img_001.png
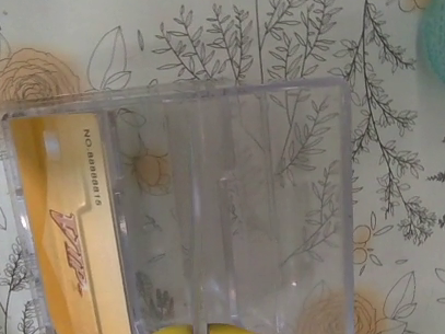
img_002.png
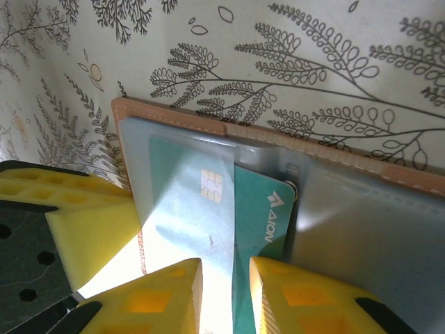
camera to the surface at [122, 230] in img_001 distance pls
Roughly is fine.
14cm

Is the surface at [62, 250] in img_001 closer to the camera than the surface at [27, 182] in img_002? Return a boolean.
false

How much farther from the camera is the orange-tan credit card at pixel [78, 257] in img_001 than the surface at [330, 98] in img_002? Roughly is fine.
8cm

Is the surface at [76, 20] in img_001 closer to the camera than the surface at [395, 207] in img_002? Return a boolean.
false

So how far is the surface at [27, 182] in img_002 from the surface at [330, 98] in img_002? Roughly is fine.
12cm

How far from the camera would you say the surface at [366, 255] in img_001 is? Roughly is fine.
20cm

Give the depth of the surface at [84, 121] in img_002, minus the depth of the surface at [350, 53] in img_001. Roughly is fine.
-4cm

